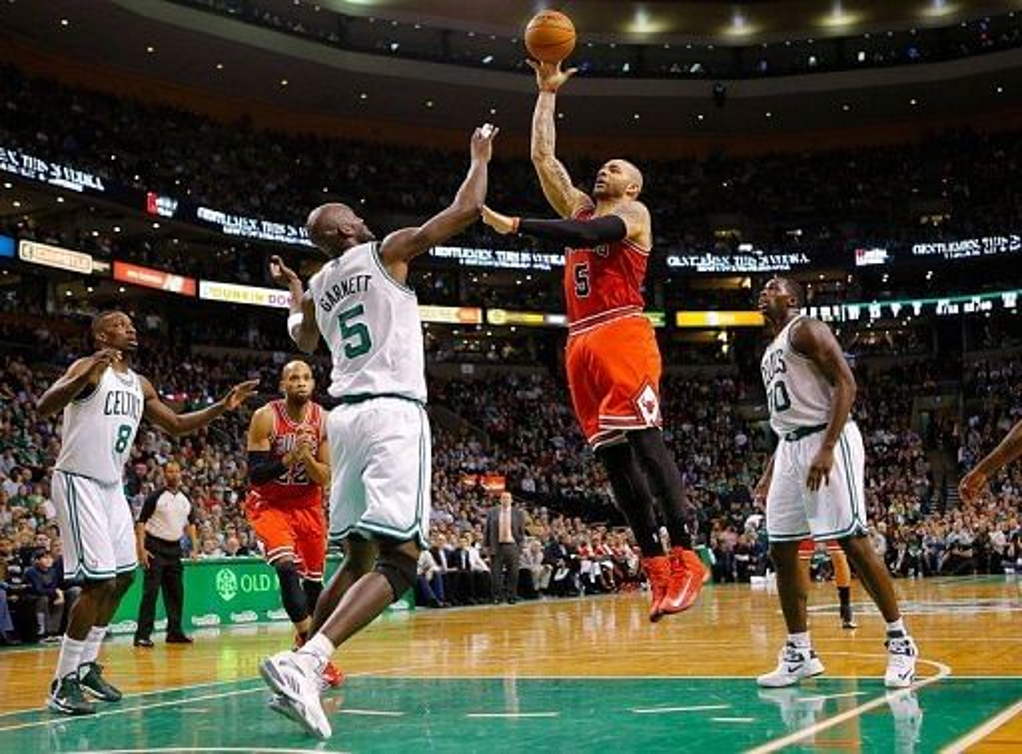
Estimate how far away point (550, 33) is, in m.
6.758
